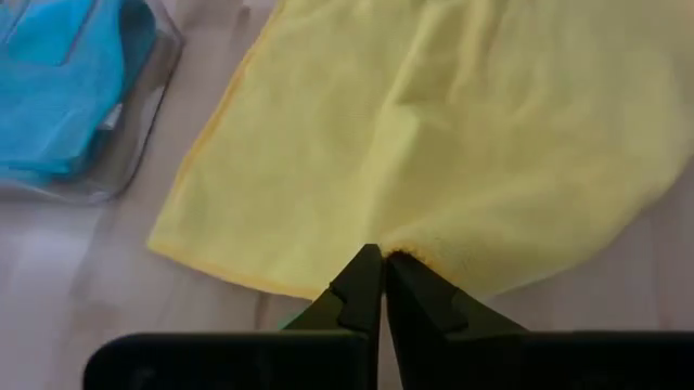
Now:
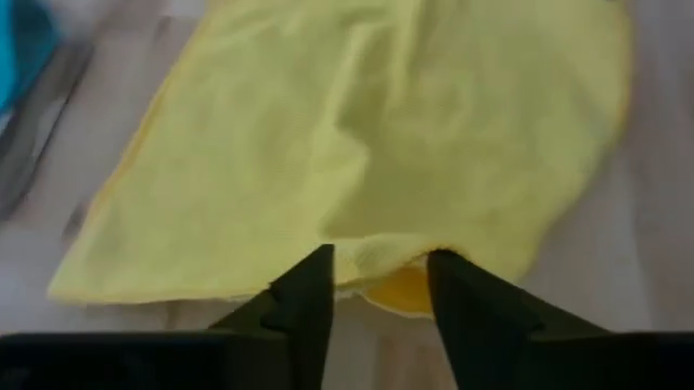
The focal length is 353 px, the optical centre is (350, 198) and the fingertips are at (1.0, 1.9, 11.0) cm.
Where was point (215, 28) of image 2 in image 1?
[289, 9]
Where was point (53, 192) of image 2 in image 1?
[157, 172]
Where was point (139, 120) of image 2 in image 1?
[221, 95]
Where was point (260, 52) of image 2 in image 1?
[331, 32]
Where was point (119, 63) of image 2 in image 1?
[206, 54]
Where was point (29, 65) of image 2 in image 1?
[134, 59]
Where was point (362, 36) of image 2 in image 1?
[433, 13]
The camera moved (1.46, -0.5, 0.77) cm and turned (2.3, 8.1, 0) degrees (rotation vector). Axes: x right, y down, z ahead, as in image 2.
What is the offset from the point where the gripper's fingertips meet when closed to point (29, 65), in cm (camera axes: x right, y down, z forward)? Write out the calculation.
In image 1: (134, 59)
Lens distortion: small
With the camera's turn undone = (134, 59) rotated by (-2.3, -8.1, 0) degrees = (63, 62)
Shift in x = 63 − 29 = 34 px
Pixels from centre = 63 − 350 = -287 px
Depth = (focal length × move right − pixels from centre × move ahead) / shift = (353 × 1.46 − (-287) × 0.77) / 34 = (515.38 − (-220.99)) / 34 = 736.37 / 34 = 21.7 cm
Right of the camera ≈ -20.0 cm
Down from the camera ≈ -8.3 cm
From the fingertips = (right, down, depth) − fingertips = (-20.0, -8.3, 21.7) − (1.0, 1.9, 11.0) = (-21.0, -10.2, 10.7) cm
Is that point where the fingertips would close? no
